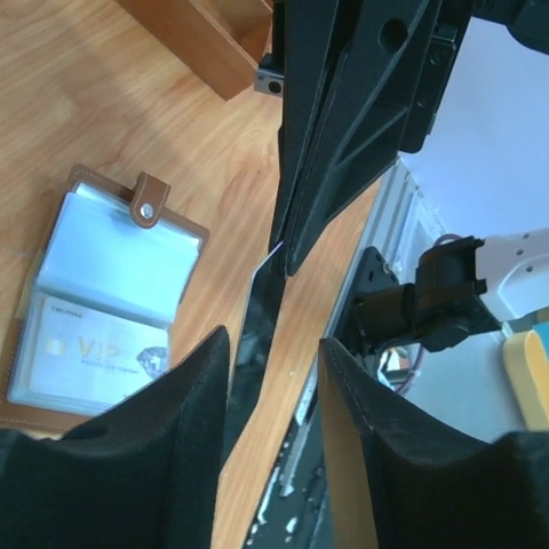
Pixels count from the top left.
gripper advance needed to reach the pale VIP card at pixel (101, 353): 0.072 m
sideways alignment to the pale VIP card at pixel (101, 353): left by 0.106 m
